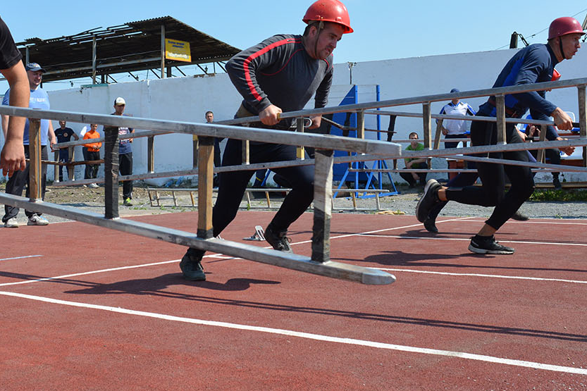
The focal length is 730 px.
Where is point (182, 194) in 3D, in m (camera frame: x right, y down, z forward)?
(-2.77, -0.02, 18.12)

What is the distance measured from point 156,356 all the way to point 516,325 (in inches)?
83.7

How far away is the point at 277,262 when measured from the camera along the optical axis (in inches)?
101

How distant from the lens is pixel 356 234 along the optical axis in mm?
9491

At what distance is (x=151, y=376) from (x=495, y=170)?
472cm

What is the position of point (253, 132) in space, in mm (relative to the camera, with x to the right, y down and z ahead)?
(-144, -224, 2602)

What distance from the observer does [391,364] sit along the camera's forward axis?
3651 millimetres

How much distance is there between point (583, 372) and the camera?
3504 millimetres

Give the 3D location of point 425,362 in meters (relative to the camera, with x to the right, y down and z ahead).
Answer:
(0.65, 0.82, 3.68)

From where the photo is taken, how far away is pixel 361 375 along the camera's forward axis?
11.4 ft

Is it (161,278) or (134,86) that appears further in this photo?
(134,86)

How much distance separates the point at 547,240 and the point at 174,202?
8392 millimetres

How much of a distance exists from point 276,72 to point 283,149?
26.7 inches

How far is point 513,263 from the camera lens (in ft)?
22.8

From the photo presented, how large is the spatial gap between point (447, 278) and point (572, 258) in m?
1.74

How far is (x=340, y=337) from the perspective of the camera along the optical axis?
4.17 meters

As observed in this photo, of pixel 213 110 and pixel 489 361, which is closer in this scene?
pixel 489 361

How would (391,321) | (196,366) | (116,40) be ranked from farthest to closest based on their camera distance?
(116,40), (391,321), (196,366)

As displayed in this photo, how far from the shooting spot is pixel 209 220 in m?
2.88

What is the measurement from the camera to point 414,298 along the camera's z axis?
5.32 meters

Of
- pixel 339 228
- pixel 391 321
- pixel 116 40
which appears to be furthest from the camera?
pixel 116 40

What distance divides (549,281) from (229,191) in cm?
265
